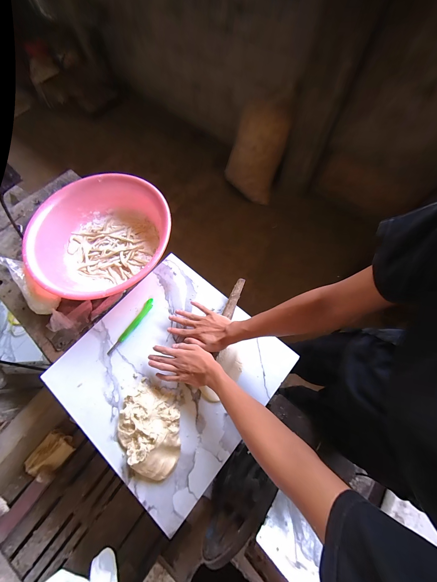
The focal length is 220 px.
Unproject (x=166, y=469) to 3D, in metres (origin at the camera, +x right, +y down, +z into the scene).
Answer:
(-0.120, 0.410, 0.501)

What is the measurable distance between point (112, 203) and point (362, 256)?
1827 millimetres

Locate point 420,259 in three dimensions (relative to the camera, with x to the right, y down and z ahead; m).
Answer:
(0.217, -0.034, 0.235)

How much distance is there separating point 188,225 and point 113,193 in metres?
1.348

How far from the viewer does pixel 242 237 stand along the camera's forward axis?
1978 mm

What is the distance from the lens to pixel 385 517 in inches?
8.17

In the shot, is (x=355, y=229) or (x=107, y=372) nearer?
(x=107, y=372)

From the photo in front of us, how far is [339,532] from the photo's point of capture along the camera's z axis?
7.87 inches

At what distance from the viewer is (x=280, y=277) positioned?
2033 millimetres

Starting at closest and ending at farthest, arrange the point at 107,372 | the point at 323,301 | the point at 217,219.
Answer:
the point at 323,301, the point at 107,372, the point at 217,219

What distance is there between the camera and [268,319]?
0.452 meters

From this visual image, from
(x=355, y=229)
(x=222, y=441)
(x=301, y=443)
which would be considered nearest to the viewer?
(x=301, y=443)

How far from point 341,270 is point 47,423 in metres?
2.099

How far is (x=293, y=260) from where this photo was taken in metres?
1.974

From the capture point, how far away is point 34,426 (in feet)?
2.534

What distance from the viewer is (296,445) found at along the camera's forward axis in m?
0.313

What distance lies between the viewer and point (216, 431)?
0.534 metres

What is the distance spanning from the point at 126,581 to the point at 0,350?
1492 mm

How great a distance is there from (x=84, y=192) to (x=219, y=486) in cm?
104.0

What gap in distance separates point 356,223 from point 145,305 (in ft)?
5.559

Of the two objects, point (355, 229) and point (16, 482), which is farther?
point (355, 229)

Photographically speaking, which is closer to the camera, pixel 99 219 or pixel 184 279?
pixel 184 279

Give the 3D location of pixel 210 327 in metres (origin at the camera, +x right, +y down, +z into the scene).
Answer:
(-0.022, 0.093, 0.563)
